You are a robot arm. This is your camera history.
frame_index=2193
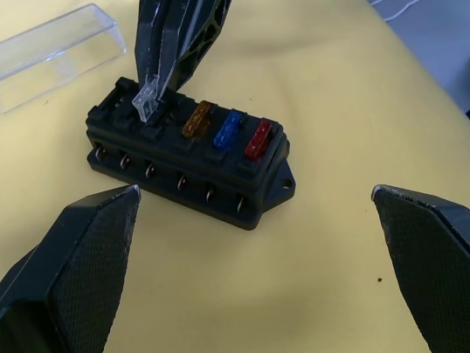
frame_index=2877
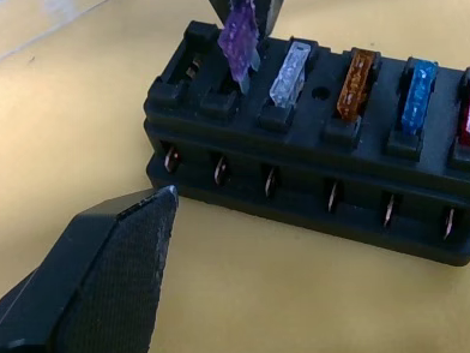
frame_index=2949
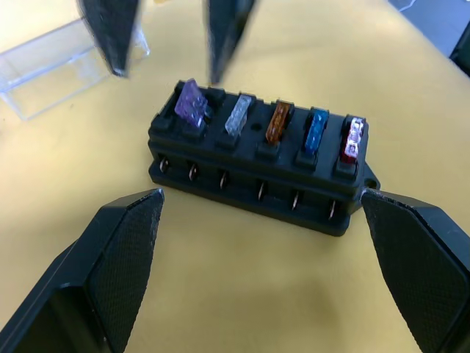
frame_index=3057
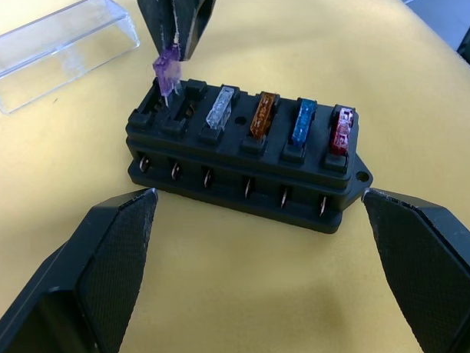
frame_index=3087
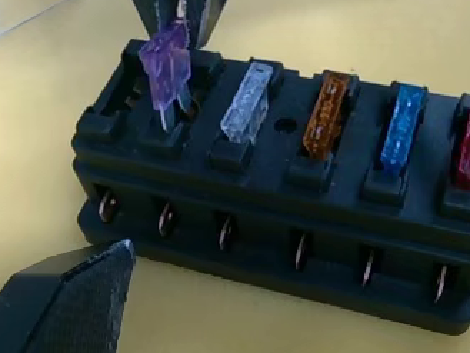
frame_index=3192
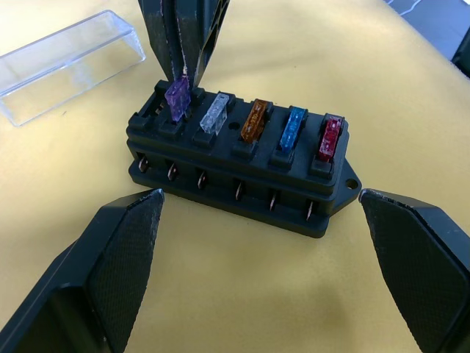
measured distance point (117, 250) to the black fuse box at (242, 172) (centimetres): 6.6
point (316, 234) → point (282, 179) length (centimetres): 2.9
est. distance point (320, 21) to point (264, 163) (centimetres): 16.9
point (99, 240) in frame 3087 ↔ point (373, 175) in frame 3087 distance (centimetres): 6.6
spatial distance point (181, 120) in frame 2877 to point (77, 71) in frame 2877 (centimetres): 7.1
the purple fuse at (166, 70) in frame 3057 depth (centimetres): 11.8
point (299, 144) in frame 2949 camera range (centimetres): 12.5
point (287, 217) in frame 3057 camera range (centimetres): 12.7
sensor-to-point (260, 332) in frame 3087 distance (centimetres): 12.7
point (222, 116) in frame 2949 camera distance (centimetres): 13.6
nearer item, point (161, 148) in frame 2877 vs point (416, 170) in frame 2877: point (416, 170) in frame 2877
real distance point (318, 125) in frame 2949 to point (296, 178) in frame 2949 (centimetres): 2.4
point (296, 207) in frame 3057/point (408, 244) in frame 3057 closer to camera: point (408, 244) in frame 3057
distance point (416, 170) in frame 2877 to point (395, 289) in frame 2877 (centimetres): 3.3
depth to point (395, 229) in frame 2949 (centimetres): 8.0
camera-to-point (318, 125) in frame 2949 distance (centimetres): 12.1
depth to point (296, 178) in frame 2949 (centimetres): 11.9
